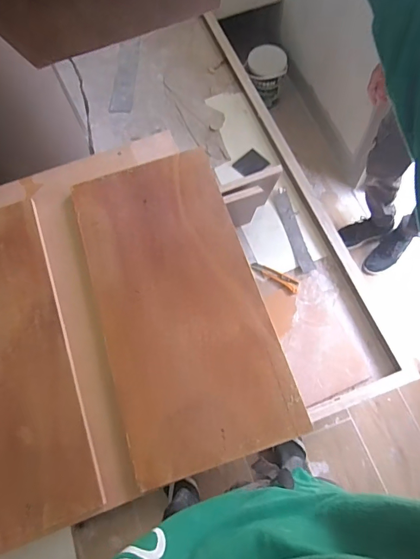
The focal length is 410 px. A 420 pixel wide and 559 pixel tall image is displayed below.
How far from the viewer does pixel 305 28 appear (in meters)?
1.513

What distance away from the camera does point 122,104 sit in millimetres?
1430

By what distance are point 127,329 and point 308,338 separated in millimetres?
653

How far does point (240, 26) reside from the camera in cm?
173.9

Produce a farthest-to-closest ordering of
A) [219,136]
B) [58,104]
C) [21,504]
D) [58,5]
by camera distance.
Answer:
[219,136], [58,104], [21,504], [58,5]

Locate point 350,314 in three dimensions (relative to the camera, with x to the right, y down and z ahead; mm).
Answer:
(400, 99, 1159)

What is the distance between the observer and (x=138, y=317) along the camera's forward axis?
25.42 inches

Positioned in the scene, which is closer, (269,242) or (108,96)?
(269,242)

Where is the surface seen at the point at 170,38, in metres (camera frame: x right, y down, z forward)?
(-0.145, -0.891, 1.504)

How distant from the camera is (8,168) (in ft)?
4.001

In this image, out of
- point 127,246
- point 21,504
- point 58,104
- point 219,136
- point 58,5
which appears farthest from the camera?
point 219,136

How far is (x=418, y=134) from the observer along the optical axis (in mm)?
301

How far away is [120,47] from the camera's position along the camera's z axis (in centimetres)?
149.3

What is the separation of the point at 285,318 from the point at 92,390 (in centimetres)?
68.9

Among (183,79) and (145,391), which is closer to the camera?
(145,391)

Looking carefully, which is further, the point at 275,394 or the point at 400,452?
the point at 400,452

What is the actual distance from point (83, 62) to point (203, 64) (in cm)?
41.5

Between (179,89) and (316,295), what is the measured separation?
2.878 ft

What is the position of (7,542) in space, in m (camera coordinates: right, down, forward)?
(-0.264, 0.343, 0.531)

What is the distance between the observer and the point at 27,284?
2.201 ft

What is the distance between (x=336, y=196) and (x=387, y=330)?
655mm

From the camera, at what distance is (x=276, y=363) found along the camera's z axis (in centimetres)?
60.9

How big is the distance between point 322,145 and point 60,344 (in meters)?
1.368
